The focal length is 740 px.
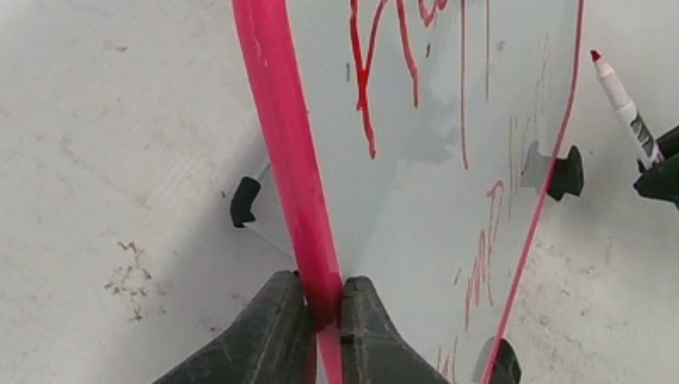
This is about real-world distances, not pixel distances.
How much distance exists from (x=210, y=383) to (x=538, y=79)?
29.0 cm

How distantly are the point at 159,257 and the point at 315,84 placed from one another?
250 mm

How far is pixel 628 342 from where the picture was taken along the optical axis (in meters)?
0.439

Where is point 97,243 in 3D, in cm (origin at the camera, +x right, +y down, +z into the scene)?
(-11.0, 2.4, 33.7)

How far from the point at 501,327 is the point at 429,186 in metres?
0.204

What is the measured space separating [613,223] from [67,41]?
34.5 cm

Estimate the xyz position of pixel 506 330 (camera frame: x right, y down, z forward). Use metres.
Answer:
(0.093, 0.077, 0.406)

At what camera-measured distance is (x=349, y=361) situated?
0.100 meters

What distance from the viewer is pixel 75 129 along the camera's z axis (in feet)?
1.170

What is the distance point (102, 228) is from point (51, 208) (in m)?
0.024

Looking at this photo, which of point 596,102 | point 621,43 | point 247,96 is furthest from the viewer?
point 621,43

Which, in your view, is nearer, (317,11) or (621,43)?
(317,11)

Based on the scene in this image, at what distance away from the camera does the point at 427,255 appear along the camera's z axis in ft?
0.663

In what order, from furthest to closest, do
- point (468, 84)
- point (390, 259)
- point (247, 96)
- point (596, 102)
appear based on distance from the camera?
point (596, 102)
point (247, 96)
point (468, 84)
point (390, 259)

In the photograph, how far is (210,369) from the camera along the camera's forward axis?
0.093 metres

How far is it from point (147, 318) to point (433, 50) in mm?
213

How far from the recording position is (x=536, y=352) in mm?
409

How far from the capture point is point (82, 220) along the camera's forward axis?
339 mm

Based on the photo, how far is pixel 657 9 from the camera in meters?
0.600

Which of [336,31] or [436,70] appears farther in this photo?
[436,70]

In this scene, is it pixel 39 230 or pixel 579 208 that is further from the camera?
pixel 579 208

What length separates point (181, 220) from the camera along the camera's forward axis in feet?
1.175

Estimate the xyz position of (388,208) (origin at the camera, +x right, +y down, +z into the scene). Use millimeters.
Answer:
(11, 4, 161)
